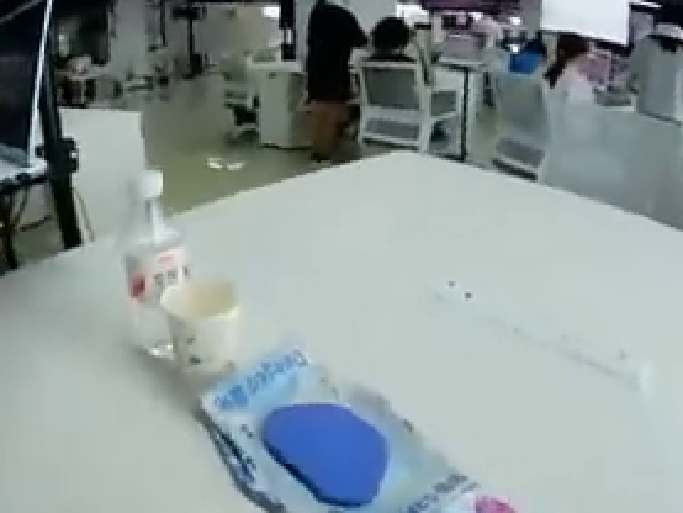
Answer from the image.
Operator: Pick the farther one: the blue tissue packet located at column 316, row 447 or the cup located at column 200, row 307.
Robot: The cup
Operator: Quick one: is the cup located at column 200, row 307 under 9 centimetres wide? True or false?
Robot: True
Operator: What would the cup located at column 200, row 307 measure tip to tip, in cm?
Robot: Approx. 9 centimetres
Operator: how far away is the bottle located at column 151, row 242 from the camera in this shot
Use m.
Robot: Approx. 0.45 metres
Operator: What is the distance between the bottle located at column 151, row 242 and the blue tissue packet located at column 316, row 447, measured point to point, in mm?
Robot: Approx. 226 millimetres
